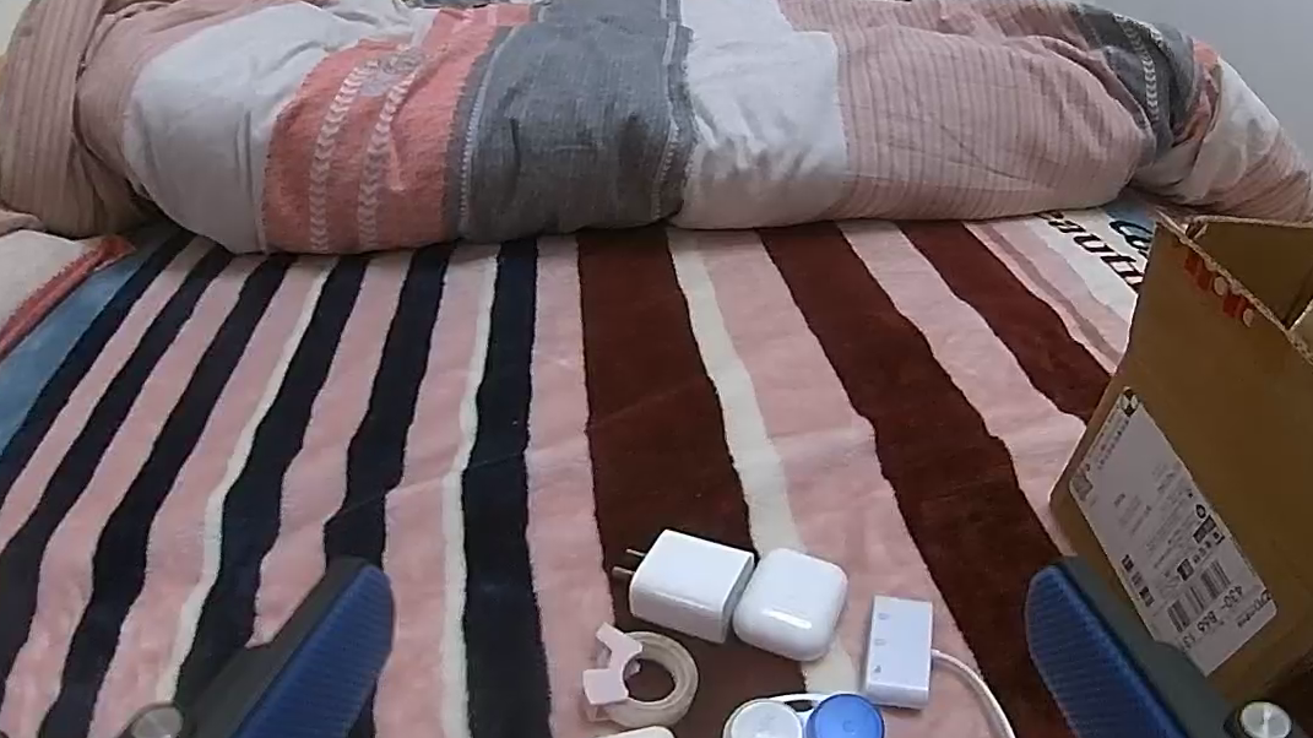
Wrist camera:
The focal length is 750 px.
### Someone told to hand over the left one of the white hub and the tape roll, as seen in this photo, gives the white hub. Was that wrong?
Yes.

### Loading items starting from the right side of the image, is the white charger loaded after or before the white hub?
After.

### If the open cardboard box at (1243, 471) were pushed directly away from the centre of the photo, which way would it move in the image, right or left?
Right.

